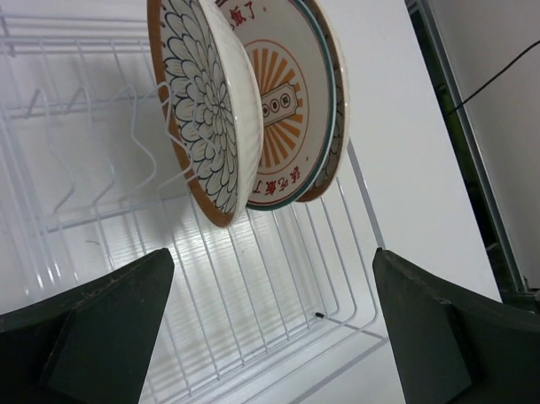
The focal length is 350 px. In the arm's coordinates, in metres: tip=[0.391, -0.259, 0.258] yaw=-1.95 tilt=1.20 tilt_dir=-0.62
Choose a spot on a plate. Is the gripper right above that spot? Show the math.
Plate: pixel (280, 34)
Where the gripper would land: (154, 284)
Error right in the picture ≈ 0.048 m
Error up in the picture ≈ 0.193 m
Picture right, in the arm's axes = (cos(yaw), sin(yaw)) = (cos(-1.95), sin(-1.95)) = (-0.370, -0.929)
Picture up, in the arm's axes = (-sin(yaw), cos(yaw)) = (0.929, -0.370)
Move = error right × picture right + error up × picture up = 0.048 × (-0.370, -0.929) + 0.193 × (0.929, -0.370) = (0.162, -0.116) m
New position = tip + move = (0.391, -0.259) + (0.162, -0.116) = (0.553, -0.375) m
Distance to move = √(0.162² + (-0.116)²) = 0.199 m
Lined up (within 0.02 m)? 0.199 ≥ 0.02, so no
